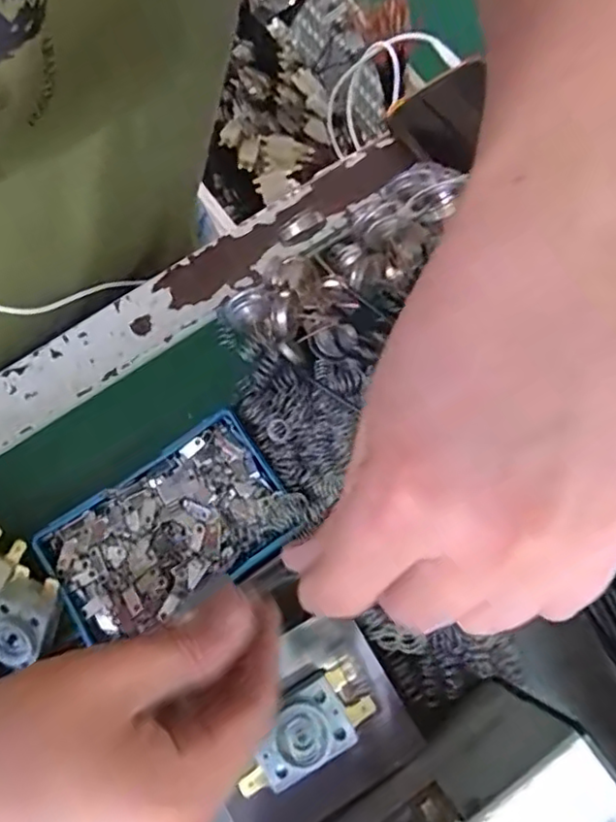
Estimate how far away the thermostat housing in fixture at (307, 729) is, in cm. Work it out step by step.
Opposite edges: (238, 783), (369, 689)
Physical size ≈ 6.3 cm
Size in pixels = √((369 - 238)² + (783 - 689)²) = 161 px
Focal length ≈ 620 px
Distance = focal length × physical size / size in pixels = 620 × 6.3 / 161 = 24.3 cm
